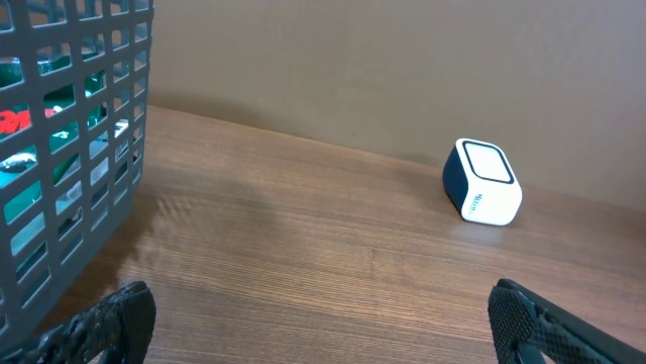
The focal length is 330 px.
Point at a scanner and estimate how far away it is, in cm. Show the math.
Pixel: (482, 182)
Endpoints: (442, 175), (521, 190)
Size in pixels = √((521 − 442)² + (190 − 175)²) = 80 px
Real size ≈ 11.9 cm
Depth = focal length × real size ÷ size in pixels = 330 × 11.9 ÷ 80 = 49.1 cm
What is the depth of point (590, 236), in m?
0.538
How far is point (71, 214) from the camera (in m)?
0.224
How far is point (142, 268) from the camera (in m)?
0.299
